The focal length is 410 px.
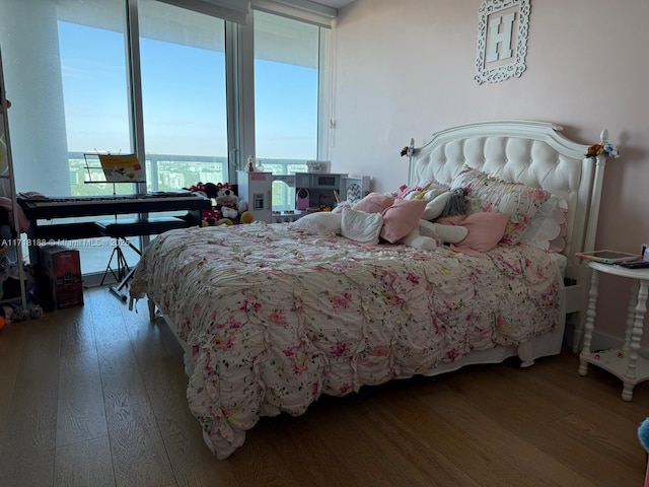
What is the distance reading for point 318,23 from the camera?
4379 mm

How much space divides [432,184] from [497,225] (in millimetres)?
667

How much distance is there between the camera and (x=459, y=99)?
3156 millimetres

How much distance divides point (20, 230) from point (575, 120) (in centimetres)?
371

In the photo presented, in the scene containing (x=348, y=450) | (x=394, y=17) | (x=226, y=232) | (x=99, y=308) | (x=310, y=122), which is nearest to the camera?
(x=348, y=450)

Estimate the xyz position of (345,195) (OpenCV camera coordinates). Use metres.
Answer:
(0.21, -0.50, 4.25)

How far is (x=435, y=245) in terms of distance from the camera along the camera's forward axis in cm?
225

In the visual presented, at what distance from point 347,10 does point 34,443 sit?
172 inches

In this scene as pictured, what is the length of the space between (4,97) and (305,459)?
2.84 meters

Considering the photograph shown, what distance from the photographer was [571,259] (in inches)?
99.0

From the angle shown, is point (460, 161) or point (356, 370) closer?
point (356, 370)

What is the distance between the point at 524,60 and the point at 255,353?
8.30 ft

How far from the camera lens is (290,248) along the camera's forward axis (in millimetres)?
2154

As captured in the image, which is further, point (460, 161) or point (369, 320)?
point (460, 161)

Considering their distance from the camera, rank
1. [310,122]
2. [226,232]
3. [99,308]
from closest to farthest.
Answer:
1. [226,232]
2. [99,308]
3. [310,122]

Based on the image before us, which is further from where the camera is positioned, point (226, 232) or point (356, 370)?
point (226, 232)

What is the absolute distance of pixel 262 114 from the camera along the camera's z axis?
4320 mm

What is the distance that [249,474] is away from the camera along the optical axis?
143cm

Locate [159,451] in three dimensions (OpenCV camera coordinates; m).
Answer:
(-0.61, 0.78, 1.53)

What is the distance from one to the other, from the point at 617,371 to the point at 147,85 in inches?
157

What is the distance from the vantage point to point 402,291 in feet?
5.97

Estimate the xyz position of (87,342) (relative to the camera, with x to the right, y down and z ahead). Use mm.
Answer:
(-1417, 592, 2465)

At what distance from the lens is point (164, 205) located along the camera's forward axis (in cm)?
340
